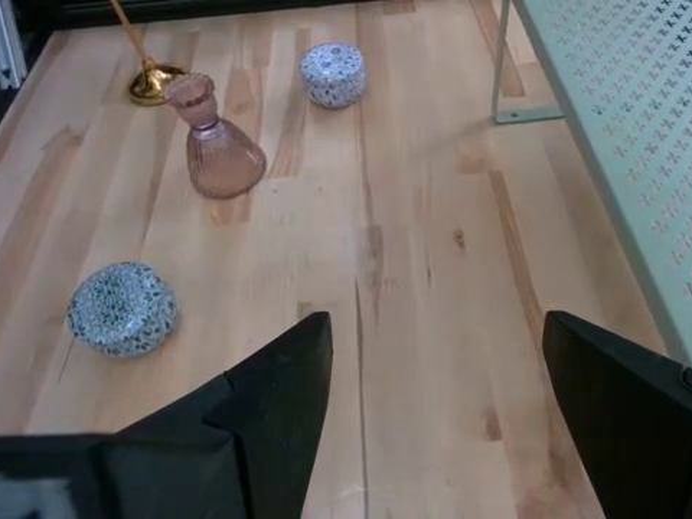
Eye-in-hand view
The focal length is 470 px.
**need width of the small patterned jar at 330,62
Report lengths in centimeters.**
5.8

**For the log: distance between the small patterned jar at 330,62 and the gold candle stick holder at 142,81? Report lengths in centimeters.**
22.0

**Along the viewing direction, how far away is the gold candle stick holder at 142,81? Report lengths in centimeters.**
49.9

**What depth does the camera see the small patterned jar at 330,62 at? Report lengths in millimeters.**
444

